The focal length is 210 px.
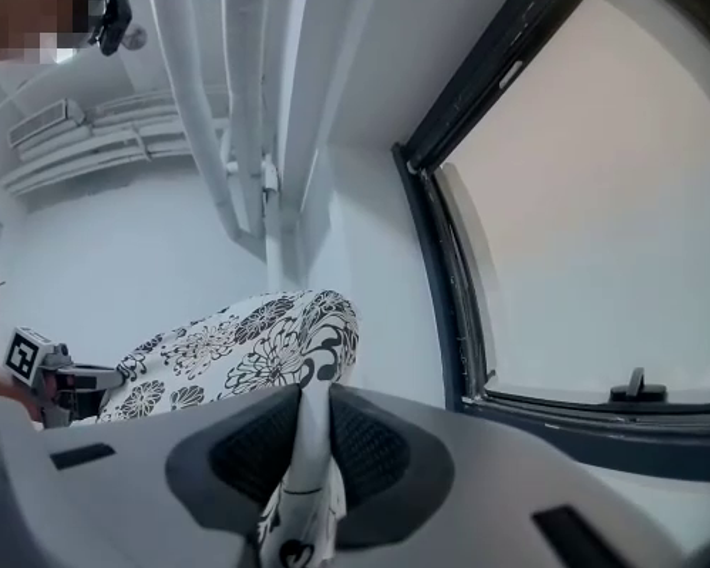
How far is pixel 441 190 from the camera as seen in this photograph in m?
0.599

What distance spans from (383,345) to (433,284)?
226mm

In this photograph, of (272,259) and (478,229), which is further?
(272,259)

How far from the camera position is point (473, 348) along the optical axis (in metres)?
0.594

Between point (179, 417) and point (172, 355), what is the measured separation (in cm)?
28.8

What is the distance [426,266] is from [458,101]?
45.7cm

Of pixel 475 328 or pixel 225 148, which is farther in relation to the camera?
pixel 225 148

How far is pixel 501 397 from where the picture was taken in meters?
0.495

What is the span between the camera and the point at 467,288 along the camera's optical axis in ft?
1.988

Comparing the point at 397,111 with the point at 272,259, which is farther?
the point at 272,259

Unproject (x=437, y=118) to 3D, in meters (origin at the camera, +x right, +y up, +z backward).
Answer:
(0.240, 0.442, -0.492)

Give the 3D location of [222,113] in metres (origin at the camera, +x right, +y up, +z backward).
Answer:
(-0.854, 1.177, -1.039)

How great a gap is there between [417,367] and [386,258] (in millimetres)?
314

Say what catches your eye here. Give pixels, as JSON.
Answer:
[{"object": "cushion", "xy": [232, 345]}]

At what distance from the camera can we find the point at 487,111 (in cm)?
39.8

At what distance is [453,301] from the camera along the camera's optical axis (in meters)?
0.615

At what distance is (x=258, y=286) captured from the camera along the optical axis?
1407 millimetres

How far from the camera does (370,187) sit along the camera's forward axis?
642mm
